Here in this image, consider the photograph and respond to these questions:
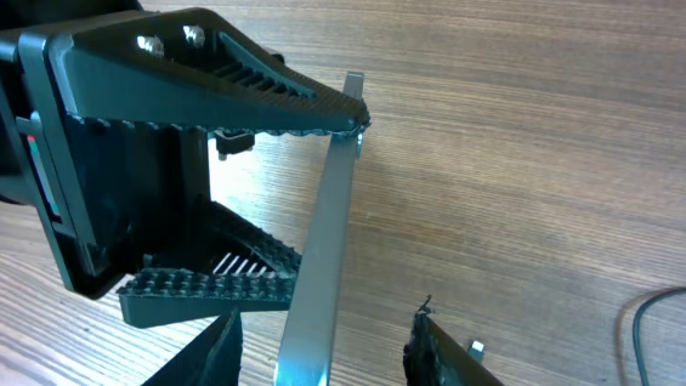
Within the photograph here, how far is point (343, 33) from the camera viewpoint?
0.41m

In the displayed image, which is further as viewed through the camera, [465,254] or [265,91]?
[465,254]

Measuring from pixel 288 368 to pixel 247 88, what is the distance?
0.08 meters

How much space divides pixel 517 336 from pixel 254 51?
1.032ft

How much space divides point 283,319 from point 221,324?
0.29 meters

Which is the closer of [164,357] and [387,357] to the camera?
[387,357]

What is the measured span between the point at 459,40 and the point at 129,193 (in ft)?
1.13

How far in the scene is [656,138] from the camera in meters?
0.34

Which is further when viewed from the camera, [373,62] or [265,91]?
[373,62]

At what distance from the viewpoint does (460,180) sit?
14.22 inches

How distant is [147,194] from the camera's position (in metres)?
0.15

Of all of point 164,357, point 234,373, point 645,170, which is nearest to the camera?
point 234,373

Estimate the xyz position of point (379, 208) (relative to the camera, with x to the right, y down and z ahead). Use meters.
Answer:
(0.033, 0.014, 0.368)

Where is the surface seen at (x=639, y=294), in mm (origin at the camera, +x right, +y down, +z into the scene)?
(237, 81, 325)

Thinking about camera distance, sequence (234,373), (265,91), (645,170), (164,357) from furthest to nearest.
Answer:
(164,357)
(645,170)
(265,91)
(234,373)

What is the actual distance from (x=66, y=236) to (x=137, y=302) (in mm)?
35

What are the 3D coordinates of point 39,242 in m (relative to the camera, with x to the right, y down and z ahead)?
(-0.336, 0.054, 0.417)

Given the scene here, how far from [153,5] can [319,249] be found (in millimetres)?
489

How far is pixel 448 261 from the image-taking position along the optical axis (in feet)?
1.15

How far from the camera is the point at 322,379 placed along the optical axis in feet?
0.20

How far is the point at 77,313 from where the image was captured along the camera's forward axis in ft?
1.30

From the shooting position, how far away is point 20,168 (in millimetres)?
133

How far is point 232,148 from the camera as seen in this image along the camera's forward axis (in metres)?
0.21
